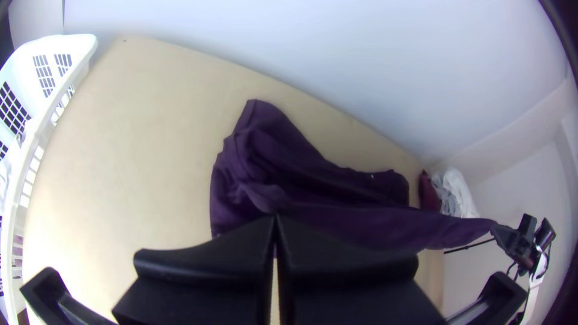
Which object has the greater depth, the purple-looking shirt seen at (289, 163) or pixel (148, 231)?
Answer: The purple-looking shirt seen at (289, 163).
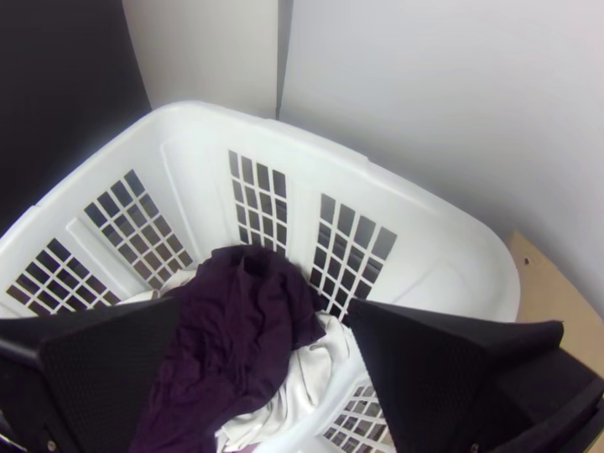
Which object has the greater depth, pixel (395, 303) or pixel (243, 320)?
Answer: Pixel (243, 320).
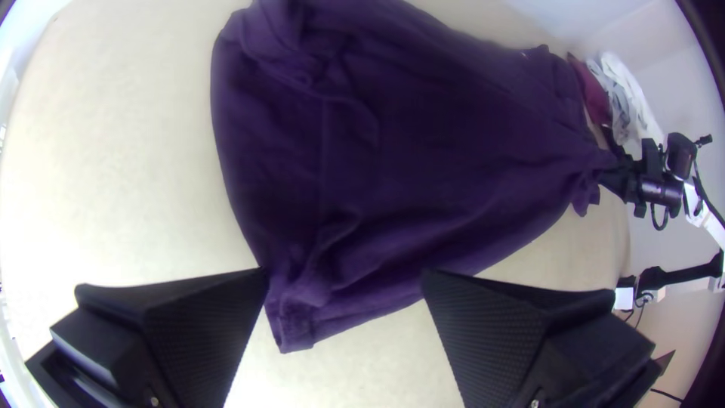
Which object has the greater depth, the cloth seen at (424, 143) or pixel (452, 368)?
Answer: The cloth seen at (424, 143).
